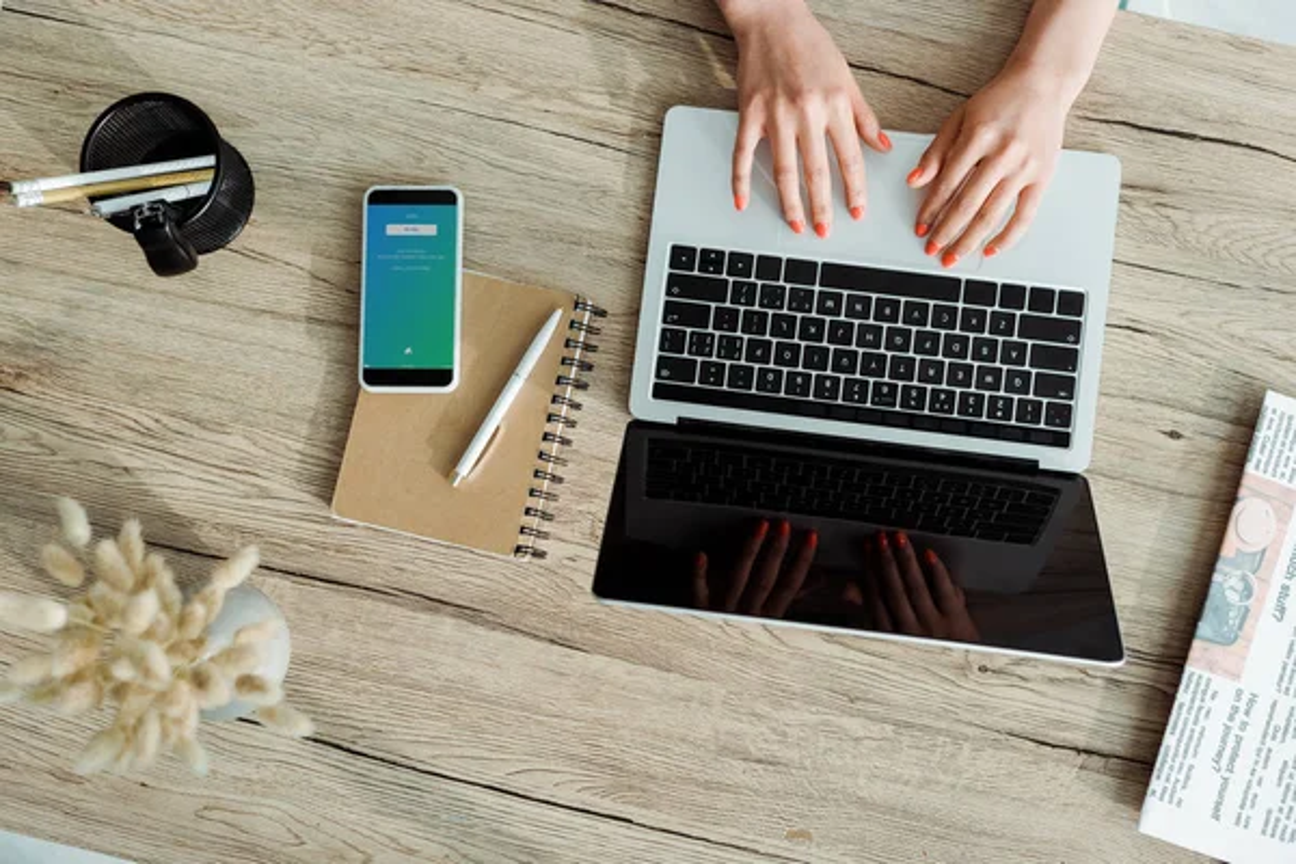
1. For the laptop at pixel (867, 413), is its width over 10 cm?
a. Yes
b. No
a
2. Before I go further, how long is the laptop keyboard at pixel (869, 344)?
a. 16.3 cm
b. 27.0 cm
b
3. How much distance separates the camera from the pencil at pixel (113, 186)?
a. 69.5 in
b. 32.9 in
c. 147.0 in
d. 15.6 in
b
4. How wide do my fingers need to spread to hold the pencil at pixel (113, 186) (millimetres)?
7 mm
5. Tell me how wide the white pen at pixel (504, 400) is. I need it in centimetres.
0.9 cm
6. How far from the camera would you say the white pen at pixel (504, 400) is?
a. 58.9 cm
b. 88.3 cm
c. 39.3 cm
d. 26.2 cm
b
